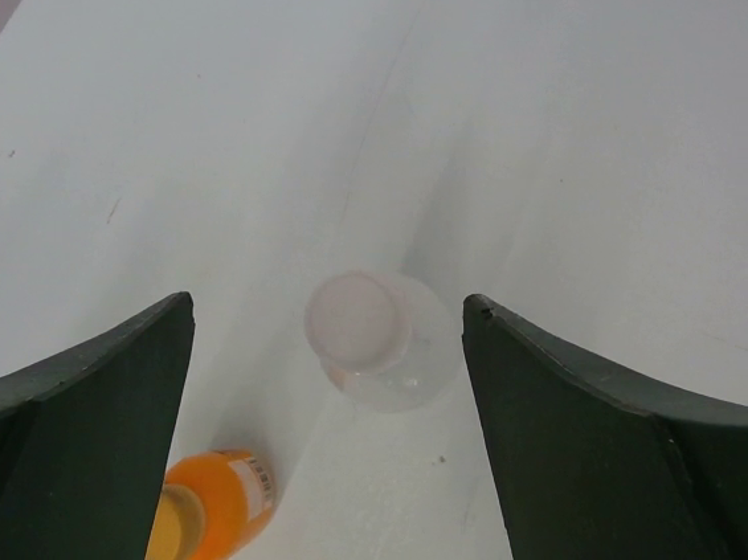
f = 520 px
1. If this scene were split into depth-ordered layers for compositing, would the layer for the bottle at (216, 497) sit above the layer for the white cap at (358, 318)?
no
2. If x runs from the photo's left edge rightward, is the white cap at (358, 318)'s x minus the bottle at (216, 497)'s x negative?
no
3. If you extend the line from the bottle at (216, 497) through the white cap at (358, 318) beyond the white cap at (358, 318), does it keep heading left or right horizontally?
right
